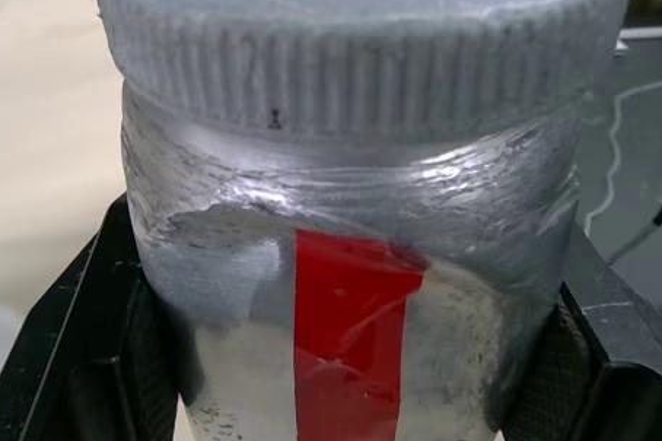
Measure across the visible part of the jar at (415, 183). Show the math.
Real span ≈ 4.7 cm
Endpoints: (127, 183), (575, 183)
Span in pixels = 575 − 127 = 448 px
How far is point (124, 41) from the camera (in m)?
0.053
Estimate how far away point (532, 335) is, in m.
0.063
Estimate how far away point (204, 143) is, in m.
0.053
